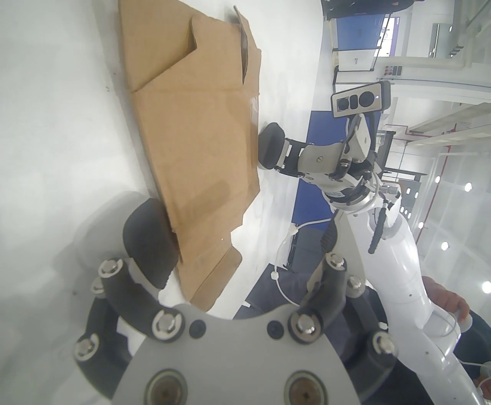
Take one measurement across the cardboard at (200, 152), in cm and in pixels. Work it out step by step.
Real span ≈ 23.1 cm
Opposite edges: (187, 5), (214, 300)
Apparent span = sqrt((214 - 187)^2 + (300 - 5)^2) = 296 px
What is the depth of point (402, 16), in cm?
401.7
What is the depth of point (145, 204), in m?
0.094
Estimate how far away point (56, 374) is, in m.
0.075
